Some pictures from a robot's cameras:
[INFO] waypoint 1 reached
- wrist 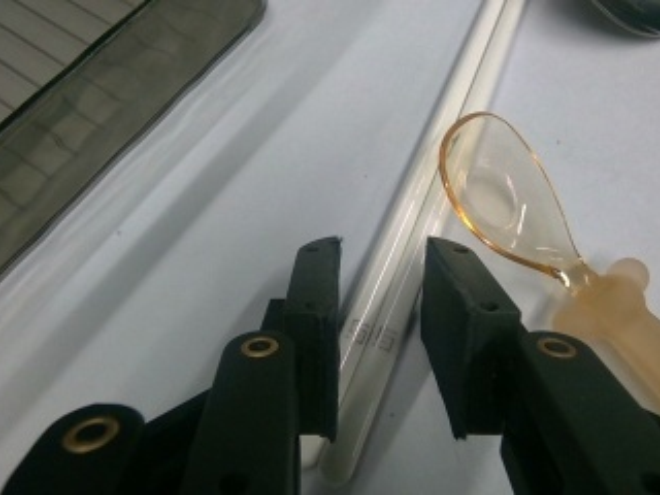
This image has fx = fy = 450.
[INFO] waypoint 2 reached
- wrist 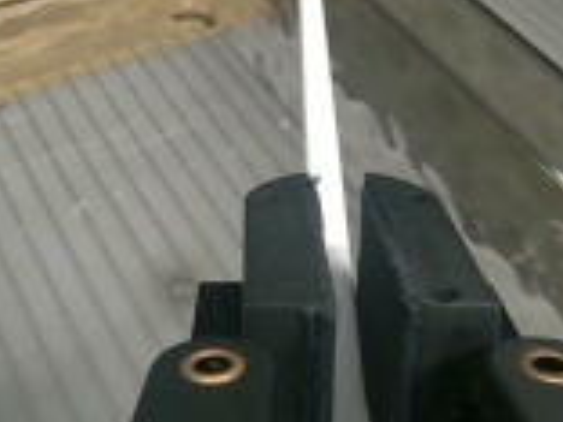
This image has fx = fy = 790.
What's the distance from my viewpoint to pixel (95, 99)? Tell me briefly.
Looks like 301mm.
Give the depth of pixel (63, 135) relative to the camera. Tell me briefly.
Somewhere near 288mm.
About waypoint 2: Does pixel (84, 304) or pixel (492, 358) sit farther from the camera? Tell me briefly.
Pixel (84, 304) is further.
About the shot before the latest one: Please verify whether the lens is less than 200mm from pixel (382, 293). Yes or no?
yes
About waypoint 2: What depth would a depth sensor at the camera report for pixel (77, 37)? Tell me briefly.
Pixel (77, 37) sits about 308mm away.
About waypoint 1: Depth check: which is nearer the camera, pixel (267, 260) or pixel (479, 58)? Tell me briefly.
Closer: pixel (267, 260)
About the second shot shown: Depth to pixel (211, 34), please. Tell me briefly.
The camera is 330mm from pixel (211, 34).
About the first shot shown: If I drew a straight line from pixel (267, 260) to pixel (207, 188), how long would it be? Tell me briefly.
I'd say 29mm.
